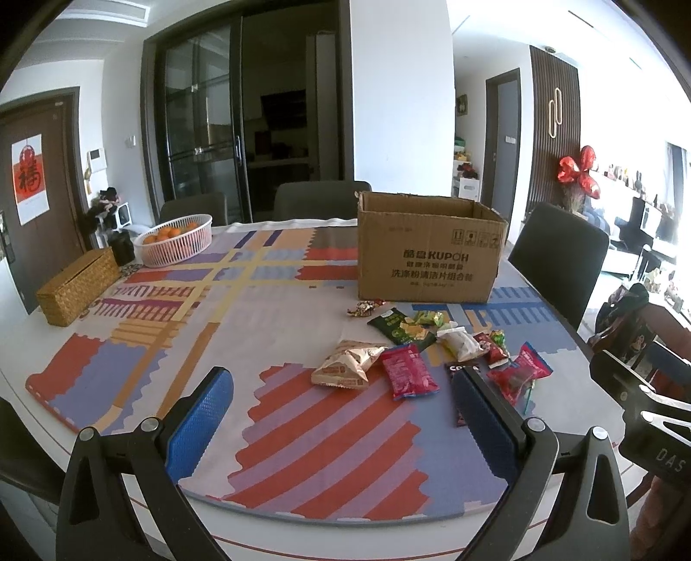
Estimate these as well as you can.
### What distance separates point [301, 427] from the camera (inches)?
Its depth is about 9.6 in.

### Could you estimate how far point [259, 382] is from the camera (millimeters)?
Somewhere near 295 mm.

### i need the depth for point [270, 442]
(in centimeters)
Looks like 22.8 cm.

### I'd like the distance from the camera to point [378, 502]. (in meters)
Somewhere near 0.173 m.

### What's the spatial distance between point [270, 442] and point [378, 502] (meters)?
About 0.120 m apart.

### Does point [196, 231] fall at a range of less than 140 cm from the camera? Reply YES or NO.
YES

